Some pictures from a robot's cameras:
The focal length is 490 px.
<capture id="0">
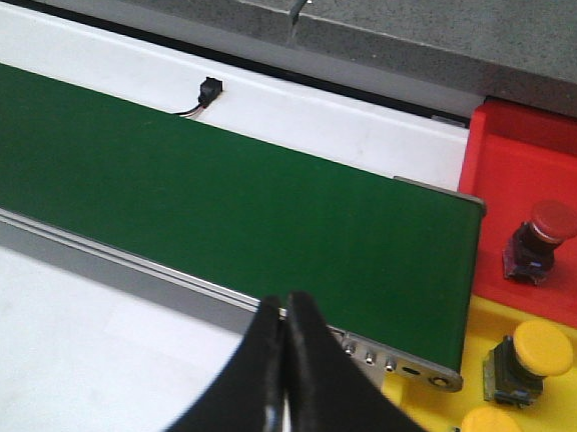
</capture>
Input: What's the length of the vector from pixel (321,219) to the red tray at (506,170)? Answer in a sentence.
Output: Pixel (321,219) and the red tray at (506,170) sit about 24.9 cm from each other.
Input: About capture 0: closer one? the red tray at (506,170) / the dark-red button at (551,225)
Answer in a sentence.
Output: For the red tray at (506,170) versus the dark-red button at (551,225), closer to the camera is the dark-red button.
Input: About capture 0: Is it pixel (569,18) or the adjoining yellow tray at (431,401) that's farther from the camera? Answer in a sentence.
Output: Comparing pixel (569,18) with the adjoining yellow tray at (431,401), the object at greater depth is pixel (569,18).
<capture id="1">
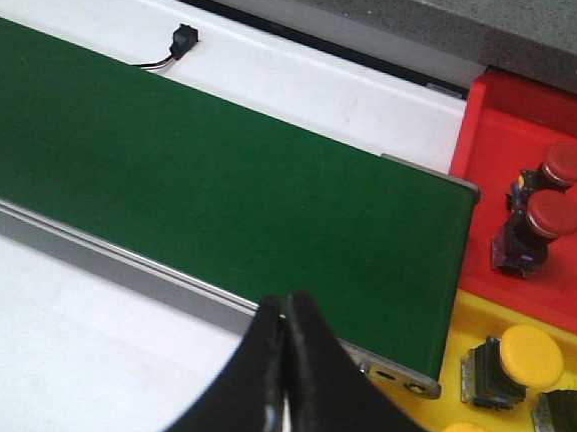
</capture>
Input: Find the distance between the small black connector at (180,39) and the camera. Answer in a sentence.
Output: The small black connector at (180,39) has a depth from the camera of 50.6 cm.
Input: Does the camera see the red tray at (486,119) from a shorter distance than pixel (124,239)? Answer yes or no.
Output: No.
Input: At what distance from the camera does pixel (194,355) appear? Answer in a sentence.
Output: Measured from the camera, pixel (194,355) is 35.9 cm away.
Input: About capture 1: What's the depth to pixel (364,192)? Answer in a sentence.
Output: Pixel (364,192) appears at a camera distance of 36.4 cm.
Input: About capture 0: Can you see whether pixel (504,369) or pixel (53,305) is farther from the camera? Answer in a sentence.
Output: Ranking pixel (504,369) and pixel (53,305) by depth, the farther comes out as pixel (53,305).
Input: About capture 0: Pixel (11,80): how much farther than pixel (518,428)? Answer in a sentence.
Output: Along the viewing axis, pixel (11,80) lies beyond pixel (518,428) by 18.1 cm.
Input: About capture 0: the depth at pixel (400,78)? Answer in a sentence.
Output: Pixel (400,78) appears at a camera distance of 55.1 cm.
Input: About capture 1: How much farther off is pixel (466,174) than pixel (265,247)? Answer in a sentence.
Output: Pixel (466,174) is more remote from the camera than pixel (265,247) by 12.7 cm.
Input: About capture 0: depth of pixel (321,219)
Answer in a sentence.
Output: From where the picture was taken, pixel (321,219) is about 39.4 cm away.
